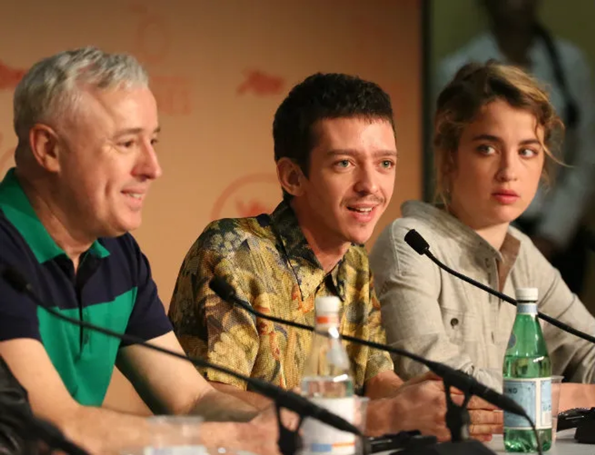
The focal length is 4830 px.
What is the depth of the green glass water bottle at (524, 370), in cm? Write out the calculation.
Edge pixels: (525, 288), (528, 452)
Physical size ≈ 20.5 cm
Size in pixels = √((528 − 525)² + (452 − 288)²) = 164 px
Depth = focal length × physical size ÷ size in pixels = 4830 × 20.5 ÷ 164 = 603.8 cm
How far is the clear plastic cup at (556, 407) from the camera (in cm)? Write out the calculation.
Edge pixels: (554, 375), (554, 443)
Physical size ≈ 8.5 cm
Size in pixels = 443 − 375 = 68 px
Depth = focal length × physical size ÷ size in pixels = 4830 × 8.5 ÷ 68 = 603.8 cm
